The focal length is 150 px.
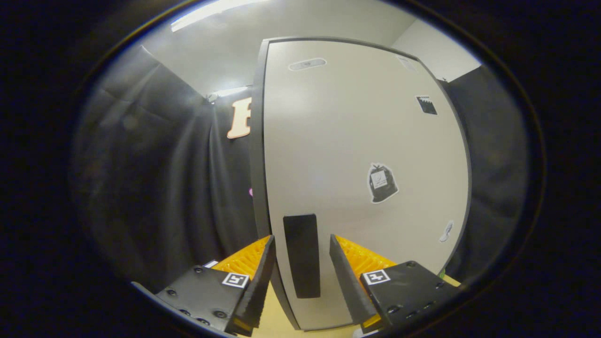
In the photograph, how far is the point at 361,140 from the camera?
15.5cm

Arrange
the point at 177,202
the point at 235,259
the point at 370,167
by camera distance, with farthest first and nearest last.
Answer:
the point at 177,202 > the point at 370,167 > the point at 235,259

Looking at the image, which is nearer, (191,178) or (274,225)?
(274,225)

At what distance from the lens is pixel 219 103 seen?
80.5 centimetres

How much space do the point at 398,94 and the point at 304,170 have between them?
18.1 centimetres

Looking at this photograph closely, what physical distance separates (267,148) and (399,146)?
151 millimetres

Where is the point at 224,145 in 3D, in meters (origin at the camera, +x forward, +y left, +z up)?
(0.707, 0.418, 0.174)

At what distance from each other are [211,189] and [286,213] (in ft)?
2.303

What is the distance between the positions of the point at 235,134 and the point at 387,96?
27.87 inches

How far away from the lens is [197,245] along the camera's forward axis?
546 millimetres

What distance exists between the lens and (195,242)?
0.539 meters

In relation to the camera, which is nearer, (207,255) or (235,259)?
(235,259)

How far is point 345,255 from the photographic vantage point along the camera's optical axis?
95mm

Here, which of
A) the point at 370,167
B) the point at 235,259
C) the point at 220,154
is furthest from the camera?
the point at 220,154

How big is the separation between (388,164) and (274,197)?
0.422 feet

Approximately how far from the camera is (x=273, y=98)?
166mm

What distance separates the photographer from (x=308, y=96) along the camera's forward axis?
0.164 meters

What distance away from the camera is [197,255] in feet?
1.667

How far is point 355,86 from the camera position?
161mm

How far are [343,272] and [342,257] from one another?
1.4 cm

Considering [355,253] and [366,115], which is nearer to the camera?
[355,253]

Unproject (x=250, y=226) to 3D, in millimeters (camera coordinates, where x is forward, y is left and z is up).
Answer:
(618, 244, -259)

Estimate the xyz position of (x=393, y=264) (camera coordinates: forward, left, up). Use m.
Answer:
(0.072, -0.058, -0.067)
